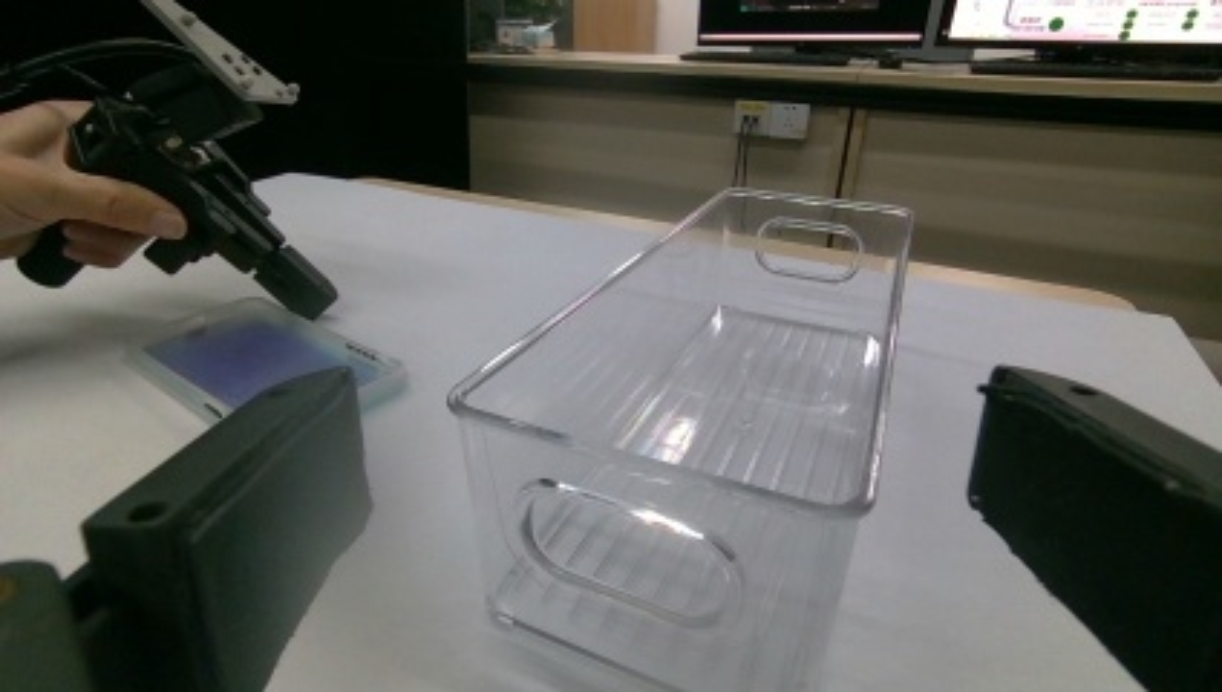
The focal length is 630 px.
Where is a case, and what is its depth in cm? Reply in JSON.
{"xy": [240, 347], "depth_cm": 32.7}
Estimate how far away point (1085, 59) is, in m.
1.392
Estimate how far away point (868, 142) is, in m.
1.406
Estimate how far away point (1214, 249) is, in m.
1.227
